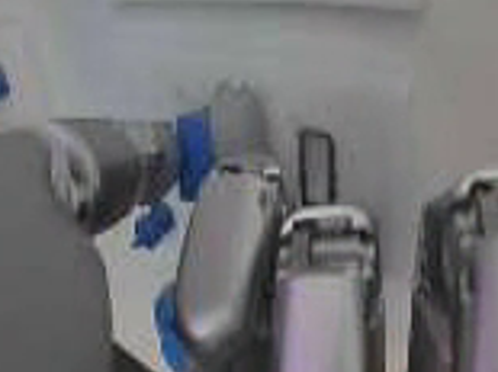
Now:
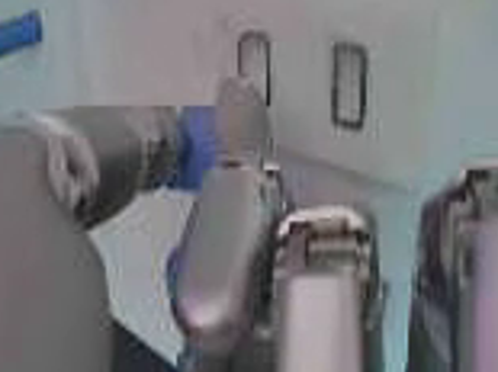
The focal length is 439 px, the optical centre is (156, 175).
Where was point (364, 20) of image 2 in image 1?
[334, 105]
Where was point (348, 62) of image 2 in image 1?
[316, 151]
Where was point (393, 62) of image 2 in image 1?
[366, 150]
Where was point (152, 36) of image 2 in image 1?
[115, 101]
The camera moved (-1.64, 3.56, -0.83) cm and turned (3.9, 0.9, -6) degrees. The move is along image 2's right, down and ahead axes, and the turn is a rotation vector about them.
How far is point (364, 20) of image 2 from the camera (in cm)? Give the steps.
Same point in image 1: (334, 105)
Lens distortion: too large to triangulate
Depth by eye ≈ 12.4 cm
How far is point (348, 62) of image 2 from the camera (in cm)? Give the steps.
Same point in image 1: (316, 151)
Lens distortion: too large to triangulate
Depth by eye ≈ 13.2 cm
